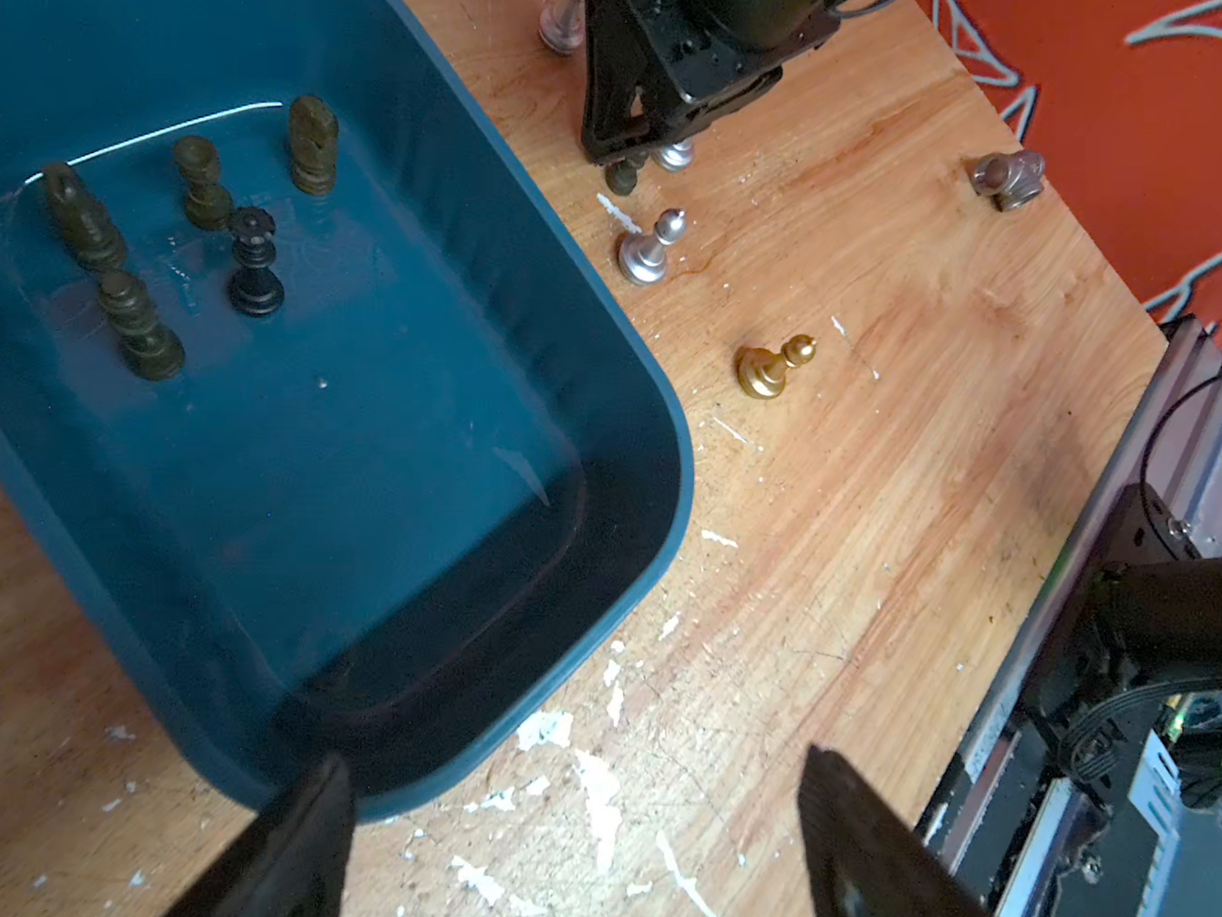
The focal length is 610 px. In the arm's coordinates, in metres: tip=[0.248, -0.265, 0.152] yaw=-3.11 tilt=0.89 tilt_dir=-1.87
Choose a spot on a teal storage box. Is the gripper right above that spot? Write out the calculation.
Teal storage box: at (346, 472)
Where the gripper would land: (469, 743)
Gap right in the image ≈ -0.035 m
Gap up in the image ≈ 0.081 m
Image right, in the arm's axes = (cos(yaw), sin(yaw)) = (cos(-3.11), sin(-3.11)) = (-1.000, -0.032)
Image up, in the arm's axes = (-sin(yaw), cos(yaw)) = (0.032, -1.000)
Move = gap right × image right + gap up × image up = -0.035 × (-1.000, -0.032) + 0.081 × (0.032, -1.000) = (0.038, -0.080) m
Target = tip + move = (0.248, -0.265) + (0.038, -0.080) = (0.286, -0.345) m
Distance to move = √(0.038² + (-0.080)²) = 0.089 m
Lined up (within 0.02 m)? 0.089 ≥ 0.02, so no
